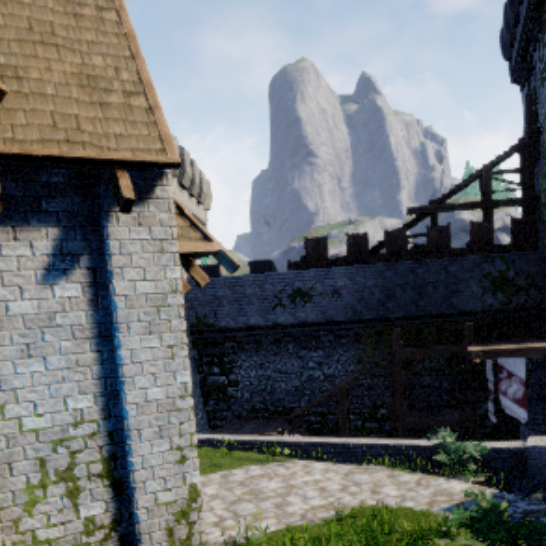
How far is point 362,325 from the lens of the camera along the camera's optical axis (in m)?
28.6

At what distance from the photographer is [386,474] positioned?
12.6 metres

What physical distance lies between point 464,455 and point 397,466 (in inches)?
68.3

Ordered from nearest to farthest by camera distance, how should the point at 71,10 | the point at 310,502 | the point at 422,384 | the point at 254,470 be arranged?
the point at 71,10, the point at 310,502, the point at 254,470, the point at 422,384

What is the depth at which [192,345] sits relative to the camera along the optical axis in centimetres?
3094

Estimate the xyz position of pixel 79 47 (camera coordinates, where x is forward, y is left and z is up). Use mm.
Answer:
(9275, 2702, 3100)

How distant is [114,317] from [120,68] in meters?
3.69

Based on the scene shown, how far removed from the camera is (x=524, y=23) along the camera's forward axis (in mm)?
28337

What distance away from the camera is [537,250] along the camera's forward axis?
26.9m

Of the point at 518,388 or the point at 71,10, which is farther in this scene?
the point at 518,388

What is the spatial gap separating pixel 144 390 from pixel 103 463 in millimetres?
1151

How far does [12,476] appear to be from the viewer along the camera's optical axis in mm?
7662

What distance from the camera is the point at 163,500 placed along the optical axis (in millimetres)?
8275

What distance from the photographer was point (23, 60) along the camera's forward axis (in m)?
8.69

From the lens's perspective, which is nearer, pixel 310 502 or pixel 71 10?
pixel 71 10

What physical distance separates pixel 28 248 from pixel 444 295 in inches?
893

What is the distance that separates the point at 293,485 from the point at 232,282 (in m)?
18.3

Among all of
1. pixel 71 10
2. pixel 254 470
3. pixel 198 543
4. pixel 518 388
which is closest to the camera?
pixel 198 543

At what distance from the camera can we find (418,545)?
7830mm

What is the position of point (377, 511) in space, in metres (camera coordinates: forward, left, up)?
(10.33, -1.92, -4.40)

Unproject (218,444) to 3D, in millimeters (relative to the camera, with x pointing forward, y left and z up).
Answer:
(16527, 1511, -4916)

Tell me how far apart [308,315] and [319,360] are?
2.35 meters
